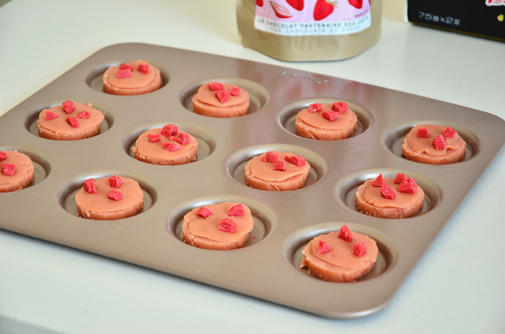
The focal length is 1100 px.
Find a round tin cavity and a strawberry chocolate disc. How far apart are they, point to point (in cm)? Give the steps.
Round tin cavity: pixel (254, 206), depth ≈ 76.3 cm
Strawberry chocolate disc: pixel (340, 256), depth ≈ 70.3 cm
Difference in the image plane ≈ 6.2 cm
Depth difference = 76.3 − 70.3 = 6.0 cm
Straight-line distance = √(difference in the image plane² + depth difference²) = √(6.2² + 6.0²) = 8.6 cm
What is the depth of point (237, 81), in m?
0.937
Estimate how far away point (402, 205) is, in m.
0.753
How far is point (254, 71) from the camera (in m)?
0.952
